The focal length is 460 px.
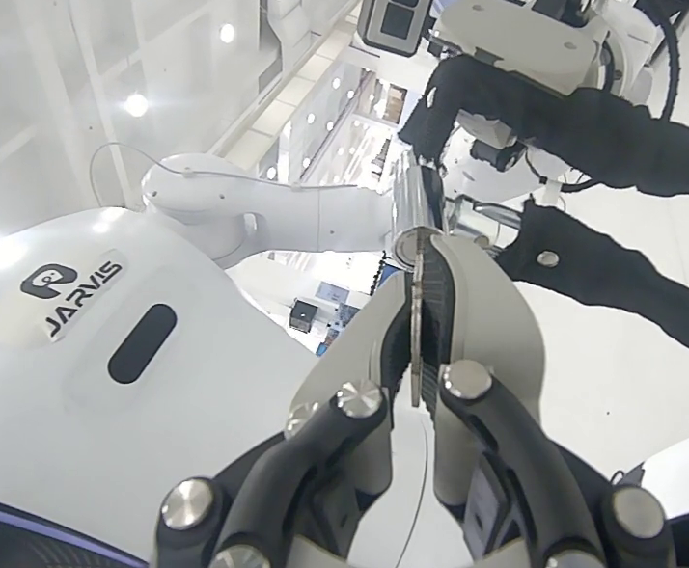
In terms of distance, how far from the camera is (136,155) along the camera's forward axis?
4217 millimetres

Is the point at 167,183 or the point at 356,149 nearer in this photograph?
the point at 167,183

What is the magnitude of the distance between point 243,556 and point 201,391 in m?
0.343

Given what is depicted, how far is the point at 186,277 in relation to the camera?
1.410 feet

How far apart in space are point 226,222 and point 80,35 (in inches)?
143.55

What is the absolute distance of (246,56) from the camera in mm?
5048

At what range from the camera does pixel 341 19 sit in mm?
6099

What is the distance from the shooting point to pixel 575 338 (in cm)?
177.0

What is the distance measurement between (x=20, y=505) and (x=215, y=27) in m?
5.019

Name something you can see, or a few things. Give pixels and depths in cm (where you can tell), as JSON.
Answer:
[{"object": "key", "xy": [414, 335], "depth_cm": 11.1}, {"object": "silver cylinder", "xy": [405, 204]}]

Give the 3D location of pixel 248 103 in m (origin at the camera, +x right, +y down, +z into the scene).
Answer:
(-1.068, -2.121, 5.474)

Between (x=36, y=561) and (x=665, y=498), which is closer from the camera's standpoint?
(x=36, y=561)

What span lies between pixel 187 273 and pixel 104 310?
87 mm

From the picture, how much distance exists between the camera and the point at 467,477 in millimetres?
85

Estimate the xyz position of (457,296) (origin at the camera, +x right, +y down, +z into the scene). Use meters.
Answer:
(0.028, 0.003, 0.105)

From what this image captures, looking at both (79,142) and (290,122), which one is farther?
(290,122)

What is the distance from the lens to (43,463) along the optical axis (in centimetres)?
31.4

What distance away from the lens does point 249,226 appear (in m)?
0.576
